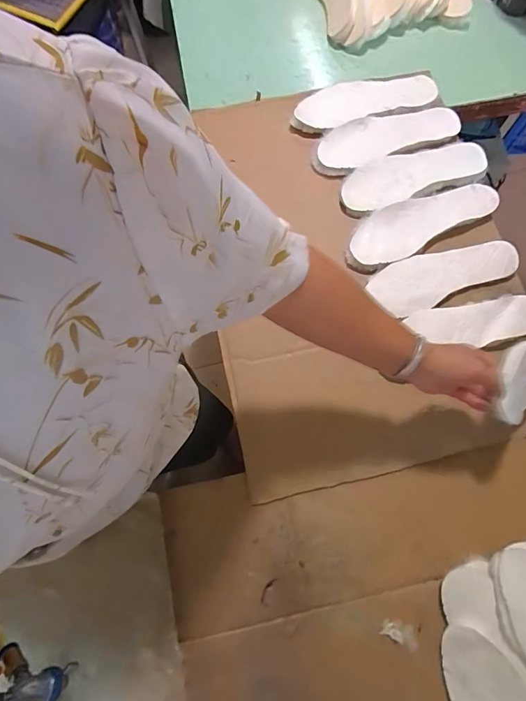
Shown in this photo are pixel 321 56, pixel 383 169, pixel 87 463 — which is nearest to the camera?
pixel 87 463

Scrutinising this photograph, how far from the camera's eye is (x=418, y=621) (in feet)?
1.694

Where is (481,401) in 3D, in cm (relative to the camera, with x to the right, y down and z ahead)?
(28.8, 6.7, 50.6)

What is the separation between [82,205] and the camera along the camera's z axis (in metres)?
0.187

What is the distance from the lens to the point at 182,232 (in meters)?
0.218

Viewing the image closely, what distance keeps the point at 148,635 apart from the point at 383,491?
0.360 metres

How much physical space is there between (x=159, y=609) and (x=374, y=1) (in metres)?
1.180

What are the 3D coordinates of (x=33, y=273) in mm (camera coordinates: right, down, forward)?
(-108, -37, 186)

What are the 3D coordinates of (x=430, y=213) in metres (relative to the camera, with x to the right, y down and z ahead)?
(0.284, -0.231, 0.642)

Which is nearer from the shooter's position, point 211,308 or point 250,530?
point 211,308

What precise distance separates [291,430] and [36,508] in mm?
363

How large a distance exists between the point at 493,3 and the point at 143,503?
1.164 m

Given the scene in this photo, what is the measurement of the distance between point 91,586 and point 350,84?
3.020 feet

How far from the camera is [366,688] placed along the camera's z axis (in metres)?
0.501

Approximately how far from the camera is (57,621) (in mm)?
513

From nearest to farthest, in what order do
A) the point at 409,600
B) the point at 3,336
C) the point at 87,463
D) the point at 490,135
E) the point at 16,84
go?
the point at 16,84 → the point at 3,336 → the point at 87,463 → the point at 409,600 → the point at 490,135

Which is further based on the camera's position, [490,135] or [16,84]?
[490,135]

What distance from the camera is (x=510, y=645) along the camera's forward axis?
1.530 ft

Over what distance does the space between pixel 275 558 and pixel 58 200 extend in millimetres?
517

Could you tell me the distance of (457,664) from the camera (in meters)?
0.490

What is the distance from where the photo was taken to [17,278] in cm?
18.4

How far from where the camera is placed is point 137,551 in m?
0.545

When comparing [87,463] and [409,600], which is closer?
[87,463]
